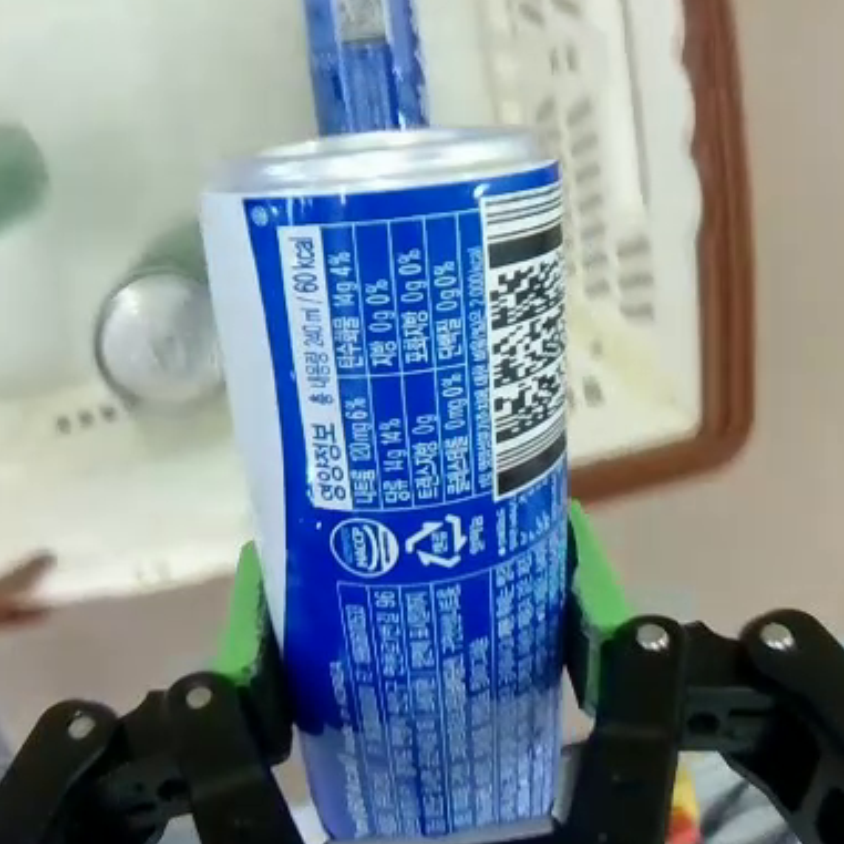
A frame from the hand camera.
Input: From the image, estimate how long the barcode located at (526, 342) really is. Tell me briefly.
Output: 4.0 centimeters, roughly.
